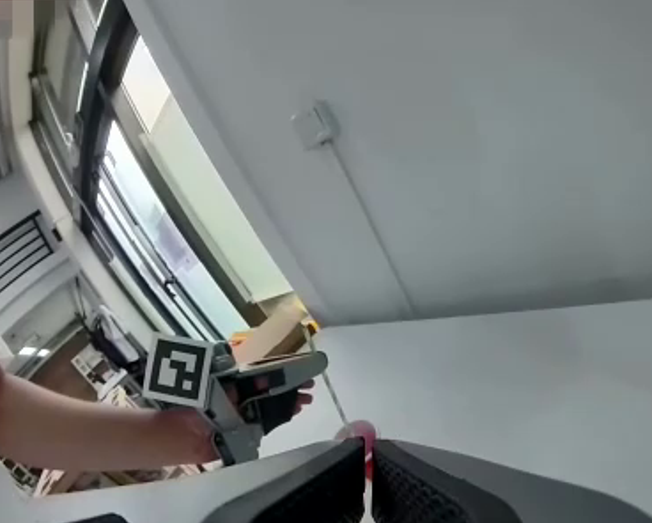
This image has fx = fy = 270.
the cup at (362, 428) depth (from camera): 31.1cm
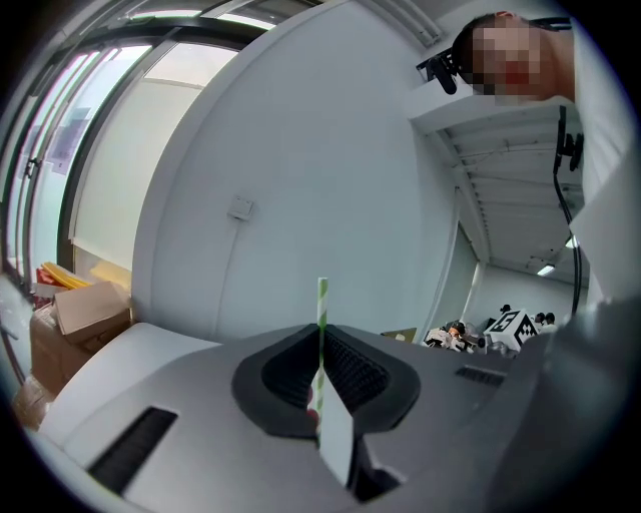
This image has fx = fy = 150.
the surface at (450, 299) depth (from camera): 238.3cm
